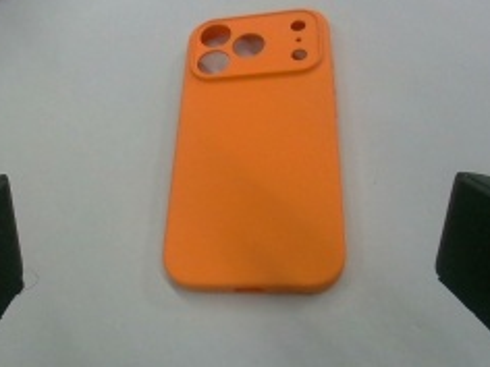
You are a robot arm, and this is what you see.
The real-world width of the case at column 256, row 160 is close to 75 mm.
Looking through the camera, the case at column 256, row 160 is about 204 mm away.
